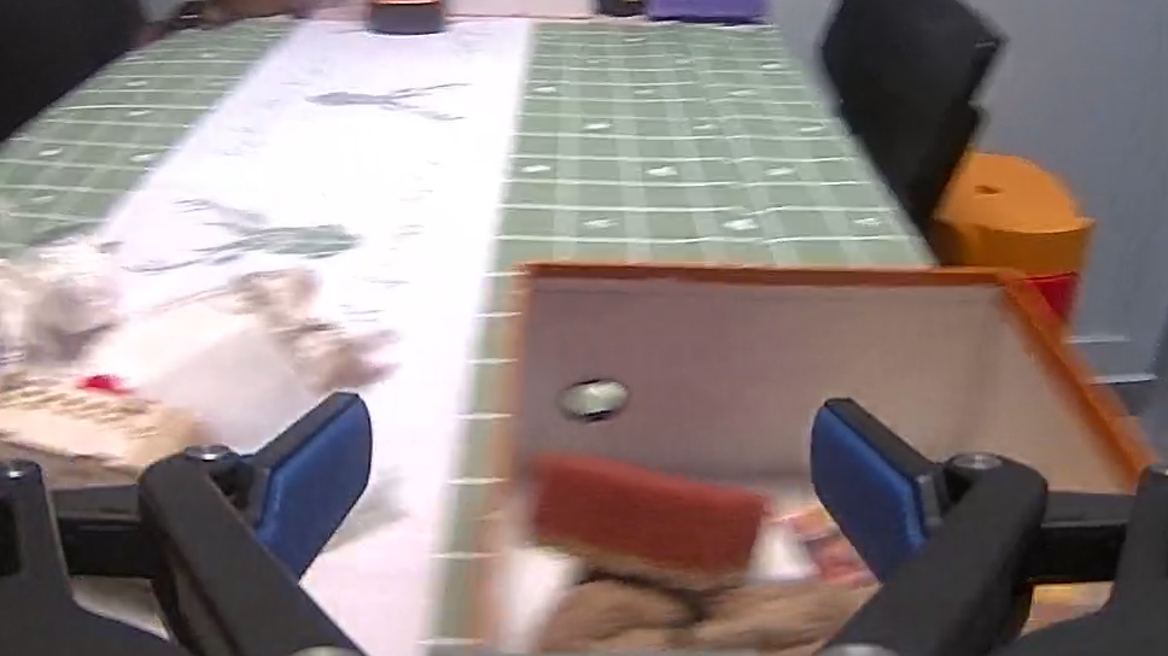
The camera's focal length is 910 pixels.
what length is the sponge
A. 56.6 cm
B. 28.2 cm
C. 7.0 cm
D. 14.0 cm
C.
